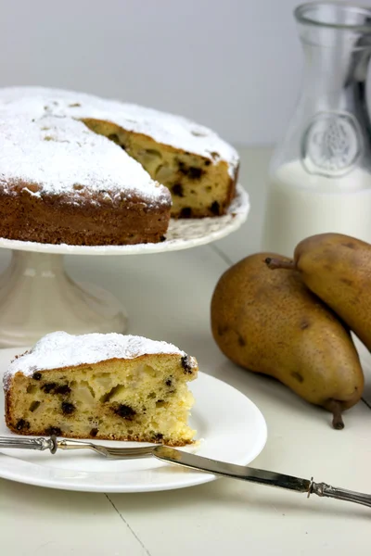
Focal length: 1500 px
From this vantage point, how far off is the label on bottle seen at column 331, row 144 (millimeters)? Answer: approx. 1012 millimeters
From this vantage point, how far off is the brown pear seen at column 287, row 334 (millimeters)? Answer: approx. 845 millimeters
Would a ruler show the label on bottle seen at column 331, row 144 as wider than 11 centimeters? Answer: no
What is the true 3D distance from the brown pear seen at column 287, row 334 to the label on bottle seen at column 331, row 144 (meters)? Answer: approx. 0.21 meters
